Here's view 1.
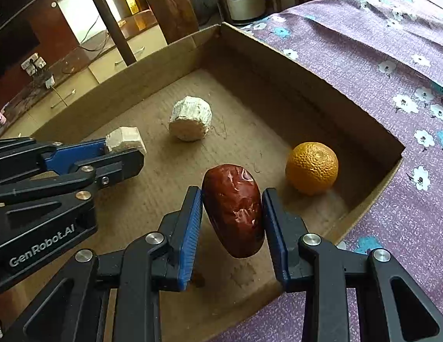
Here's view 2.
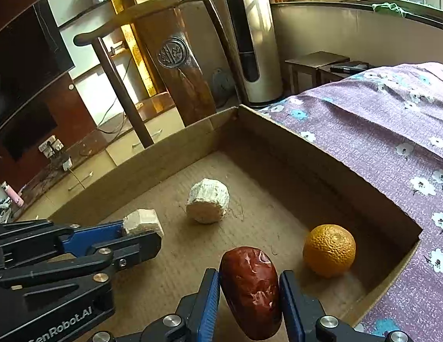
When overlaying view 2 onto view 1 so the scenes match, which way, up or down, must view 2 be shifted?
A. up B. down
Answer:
A
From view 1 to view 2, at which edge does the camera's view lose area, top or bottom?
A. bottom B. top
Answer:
A
